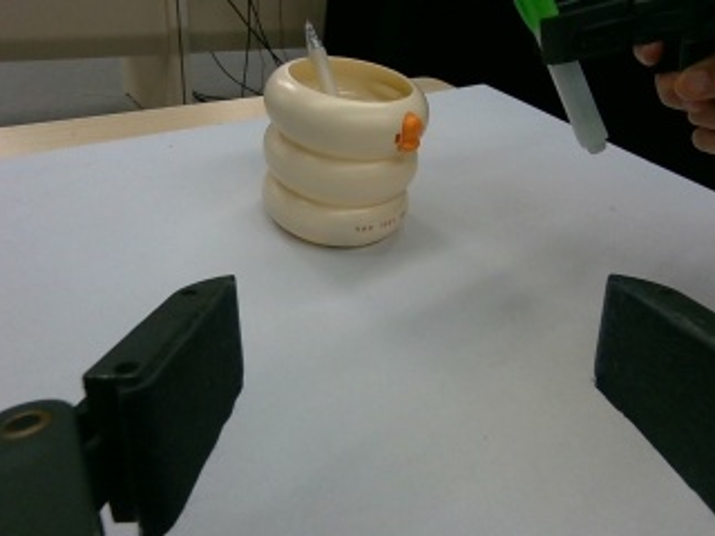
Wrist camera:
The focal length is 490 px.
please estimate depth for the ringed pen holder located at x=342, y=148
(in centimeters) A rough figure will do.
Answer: 27 cm
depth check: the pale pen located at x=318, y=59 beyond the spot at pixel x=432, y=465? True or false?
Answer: true
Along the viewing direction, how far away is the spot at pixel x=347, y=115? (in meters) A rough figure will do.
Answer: 0.27 m
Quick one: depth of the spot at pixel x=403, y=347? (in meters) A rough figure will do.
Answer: 0.27 m
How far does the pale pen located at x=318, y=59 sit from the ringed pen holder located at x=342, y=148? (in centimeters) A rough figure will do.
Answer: 8 cm
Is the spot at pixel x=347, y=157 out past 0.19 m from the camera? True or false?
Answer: true
